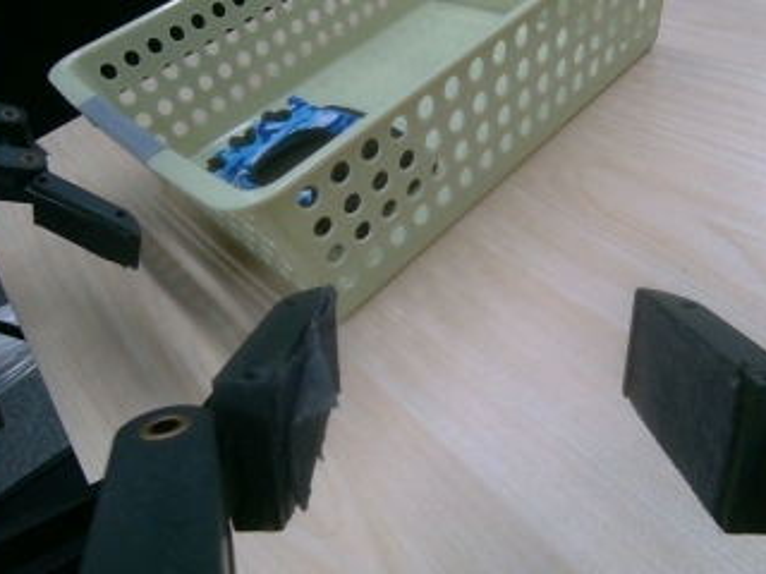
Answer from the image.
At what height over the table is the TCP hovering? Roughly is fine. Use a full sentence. The tool tip's height over the table is 0.09 m.
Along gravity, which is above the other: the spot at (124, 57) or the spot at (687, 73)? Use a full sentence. The one that's higher is the spot at (124, 57).
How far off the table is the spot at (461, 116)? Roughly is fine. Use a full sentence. Measured up from the table, the spot at (461, 116) is at 0.05 m.
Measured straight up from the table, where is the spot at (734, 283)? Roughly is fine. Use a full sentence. Measured up from the table, the spot at (734, 283) is at 0.00 m.
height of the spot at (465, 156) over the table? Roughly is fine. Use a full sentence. The spot at (465, 156) is 0.03 m above the table.
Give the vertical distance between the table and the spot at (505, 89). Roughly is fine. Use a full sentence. Measured up from the table, the spot at (505, 89) is at 0.05 m.
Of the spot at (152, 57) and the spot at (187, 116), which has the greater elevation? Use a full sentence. The one that's higher is the spot at (152, 57).
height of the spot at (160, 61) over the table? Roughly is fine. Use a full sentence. The spot at (160, 61) is 0.06 m above the table.
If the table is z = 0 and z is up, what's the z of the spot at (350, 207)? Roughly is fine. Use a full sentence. Measured up from the table, the spot at (350, 207) is at 0.05 m.
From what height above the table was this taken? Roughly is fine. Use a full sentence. The lens's height over the table is 0.18 m.
